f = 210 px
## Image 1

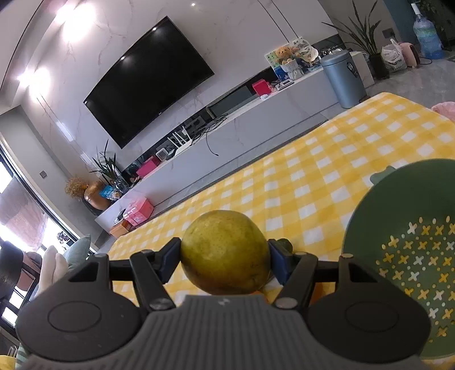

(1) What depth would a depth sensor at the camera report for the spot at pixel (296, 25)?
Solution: Roughly 4.3 feet
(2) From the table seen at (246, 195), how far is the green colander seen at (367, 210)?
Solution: Roughly 1.1 feet
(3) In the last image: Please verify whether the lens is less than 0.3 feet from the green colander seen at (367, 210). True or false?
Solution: False
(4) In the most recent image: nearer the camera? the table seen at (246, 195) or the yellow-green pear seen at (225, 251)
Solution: The yellow-green pear
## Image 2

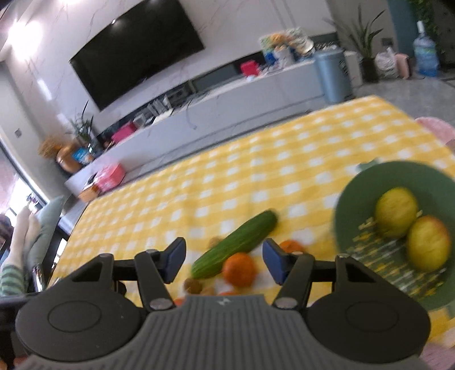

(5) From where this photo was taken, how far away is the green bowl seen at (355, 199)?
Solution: Roughly 0.8 feet
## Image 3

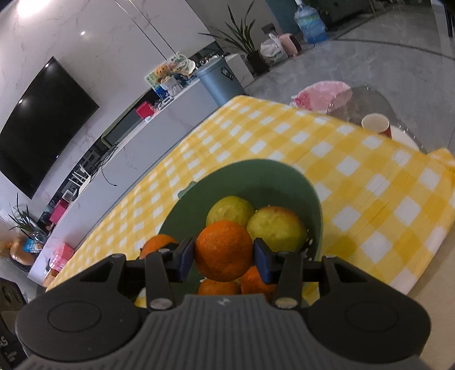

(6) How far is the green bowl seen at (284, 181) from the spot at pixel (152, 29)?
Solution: Roughly 6.4 feet
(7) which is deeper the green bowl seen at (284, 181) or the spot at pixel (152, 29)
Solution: The spot at pixel (152, 29)
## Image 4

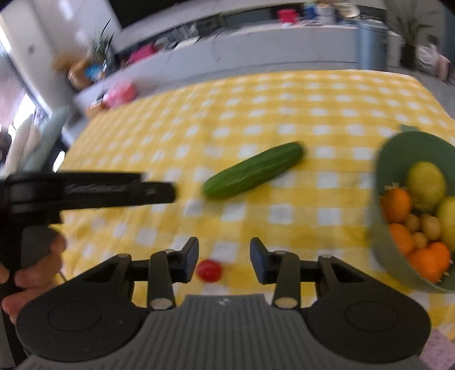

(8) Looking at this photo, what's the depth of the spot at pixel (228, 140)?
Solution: Roughly 1.2 feet
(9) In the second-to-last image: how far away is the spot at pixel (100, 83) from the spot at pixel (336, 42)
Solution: Roughly 7.2 feet
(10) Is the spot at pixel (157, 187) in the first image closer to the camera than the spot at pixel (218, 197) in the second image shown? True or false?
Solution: False
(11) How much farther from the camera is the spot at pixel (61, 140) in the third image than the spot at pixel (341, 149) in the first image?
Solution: 3.4 feet
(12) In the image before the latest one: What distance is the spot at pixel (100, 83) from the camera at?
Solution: Roughly 4.7 feet
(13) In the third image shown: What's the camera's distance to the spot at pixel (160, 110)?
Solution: Roughly 5.2 feet
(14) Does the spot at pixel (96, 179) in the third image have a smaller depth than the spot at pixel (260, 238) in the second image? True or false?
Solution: False
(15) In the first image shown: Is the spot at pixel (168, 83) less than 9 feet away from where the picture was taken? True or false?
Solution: True
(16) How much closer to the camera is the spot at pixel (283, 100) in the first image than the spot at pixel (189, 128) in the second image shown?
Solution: 0.8 feet
